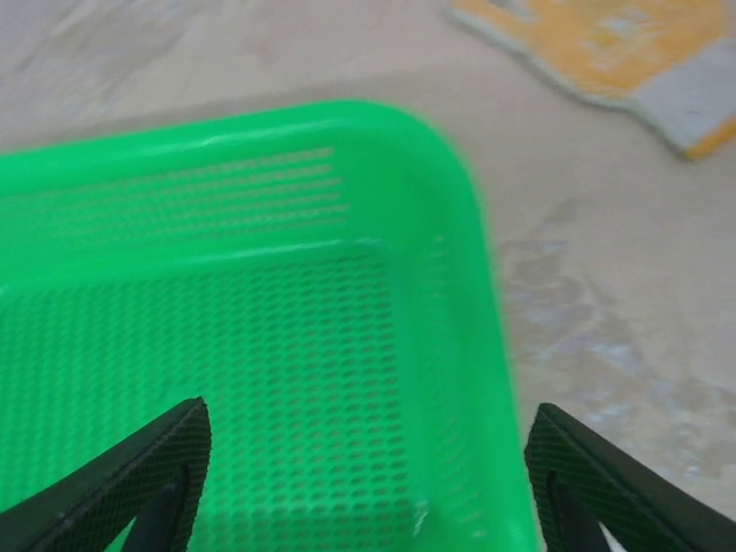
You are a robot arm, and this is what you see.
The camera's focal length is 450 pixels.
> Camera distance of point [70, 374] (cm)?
29.6
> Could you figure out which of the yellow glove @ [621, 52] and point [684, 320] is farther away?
yellow glove @ [621, 52]
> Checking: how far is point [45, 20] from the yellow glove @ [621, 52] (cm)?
47.3
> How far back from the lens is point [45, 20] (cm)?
39.9
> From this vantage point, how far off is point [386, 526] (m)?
0.248
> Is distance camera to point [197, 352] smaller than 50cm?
Yes.
